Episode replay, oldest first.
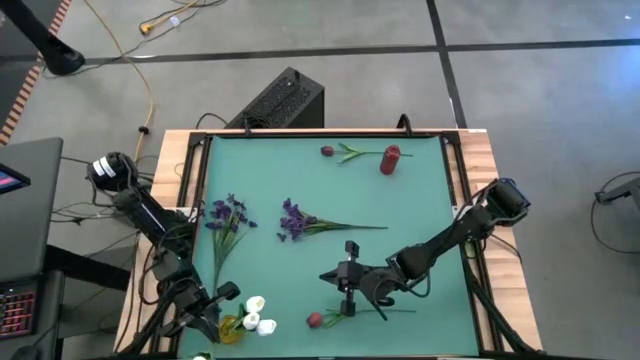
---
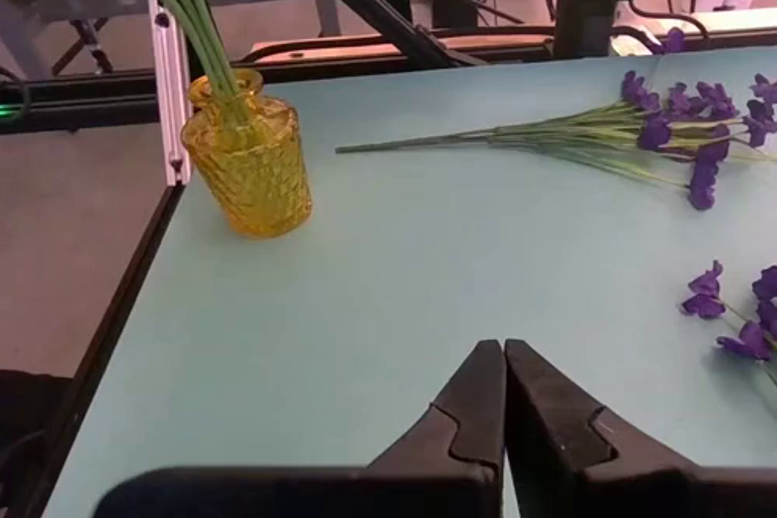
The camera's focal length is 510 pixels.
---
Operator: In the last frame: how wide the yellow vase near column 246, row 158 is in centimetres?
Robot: 7 cm, roughly.
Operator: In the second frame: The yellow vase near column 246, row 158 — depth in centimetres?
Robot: I'd say 32 cm.
